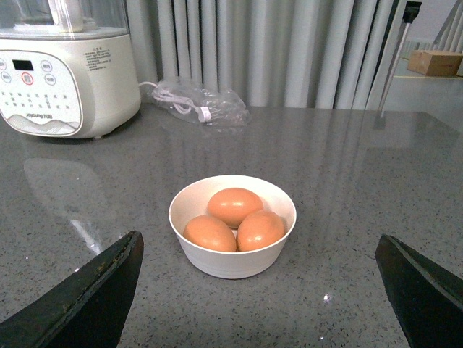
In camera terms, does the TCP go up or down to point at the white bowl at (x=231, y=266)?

Down.

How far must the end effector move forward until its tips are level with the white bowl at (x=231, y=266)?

9.4 centimetres.

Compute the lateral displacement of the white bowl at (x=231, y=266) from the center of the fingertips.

Left: 0.8 centimetres.

